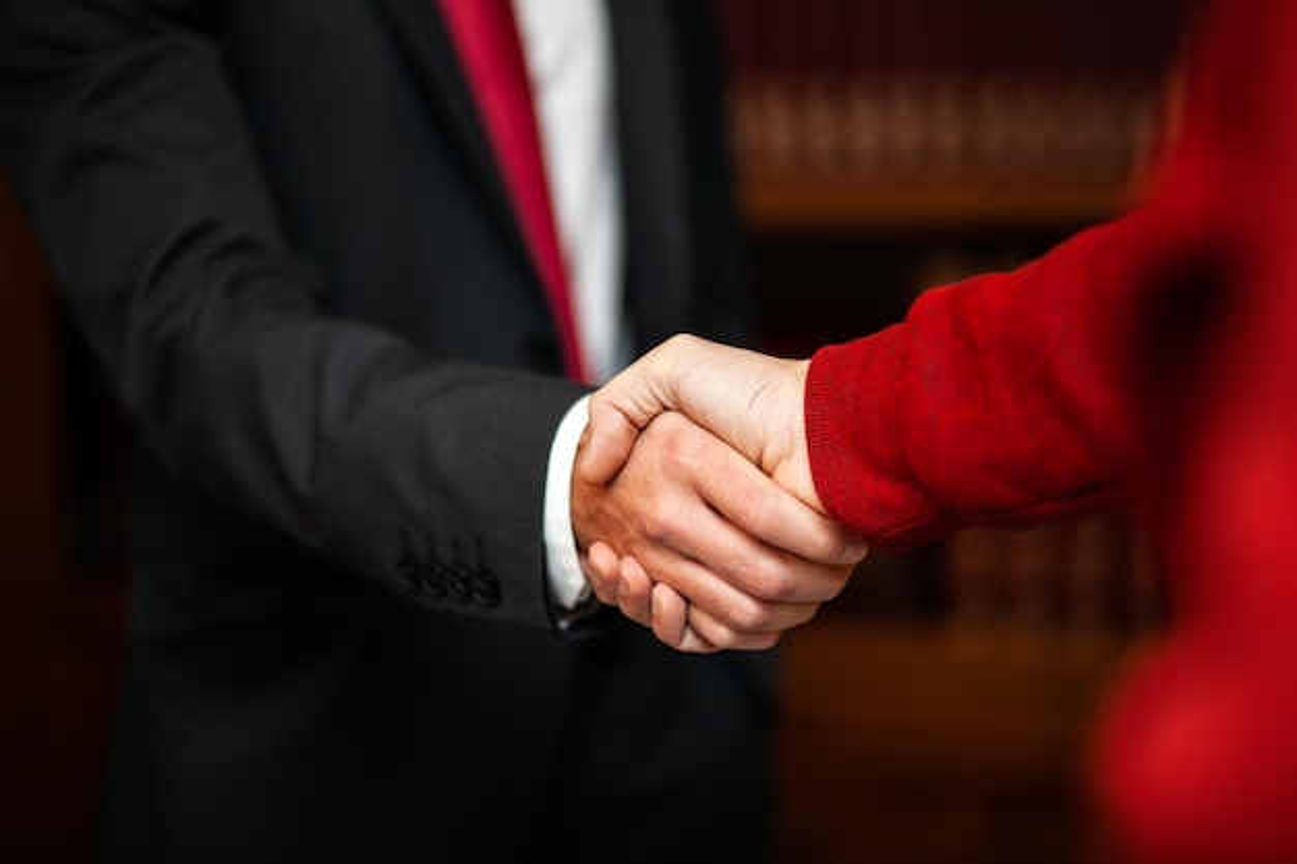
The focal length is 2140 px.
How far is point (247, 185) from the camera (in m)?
0.860
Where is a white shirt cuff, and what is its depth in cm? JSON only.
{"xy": [562, 519], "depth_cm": 75.9}
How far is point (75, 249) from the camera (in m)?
0.852
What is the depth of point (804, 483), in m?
0.704
